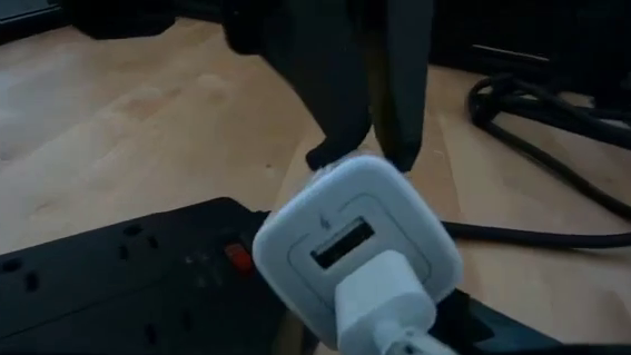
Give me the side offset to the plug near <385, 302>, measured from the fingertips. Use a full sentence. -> To line the gripper up with the plug near <385, 302>, it needs to move 0.2 inches to the right.
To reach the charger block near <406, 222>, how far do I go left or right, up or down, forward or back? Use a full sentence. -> For the tool tip to get to the charger block near <406, 222>, move it 0.5 inches to the right, 0.9 inches up and 0.9 inches back.
